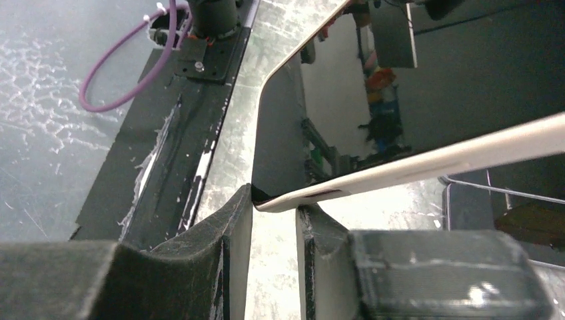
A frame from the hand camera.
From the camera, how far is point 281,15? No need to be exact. Somewhere near 46 centimeters.
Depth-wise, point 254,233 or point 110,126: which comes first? Point 254,233.
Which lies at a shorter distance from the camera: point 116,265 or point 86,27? Point 116,265 sits closer.
